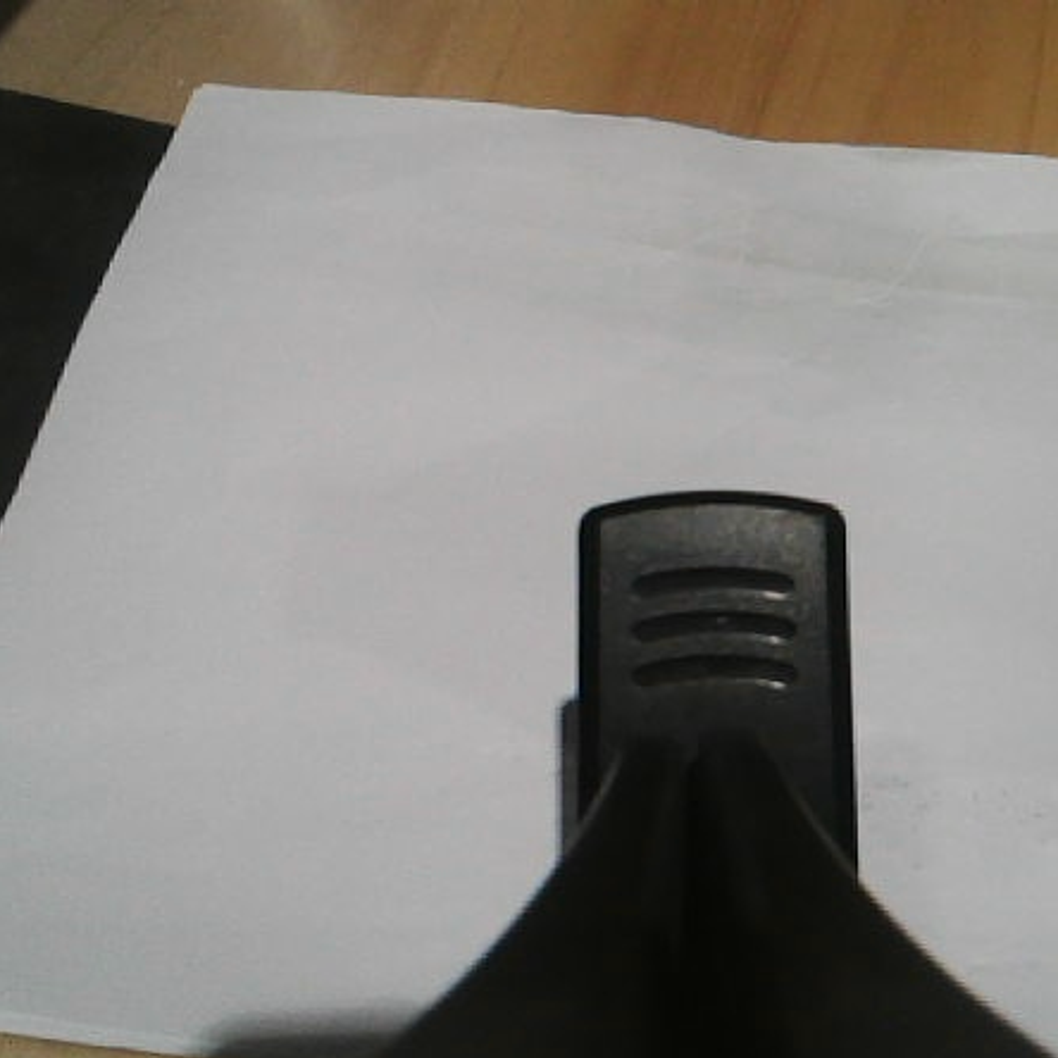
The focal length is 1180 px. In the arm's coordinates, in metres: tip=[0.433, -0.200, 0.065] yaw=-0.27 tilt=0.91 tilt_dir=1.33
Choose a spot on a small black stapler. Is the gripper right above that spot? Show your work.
Small black stapler: pixel (718, 656)
Where the gripper would land: (701, 959)
Error right in the image ≈ 0.003 m
Error up in the image ≈ 0.018 m
Image right, in the arm's axes = (cos(yaw), sin(yaw)) = (cos(-0.27), sin(-0.27)) = (0.964, -0.267)
Image up, in the arm's axes = (-sin(yaw), cos(yaw)) = (0.267, 0.964)
Move = error right × image right + error up × image up = 0.003 × (0.964, -0.267) + 0.018 × (0.267, 0.964) = (0.008, 0.017) m
Goal = tip + move = (0.433, -0.200) + (0.008, 0.017) = (0.441, -0.183) m
Distance to move = √(0.008² + 0.017²) = 0.019 m
Lined up (within 0.02 m)? 0.019 < 0.02, so yes
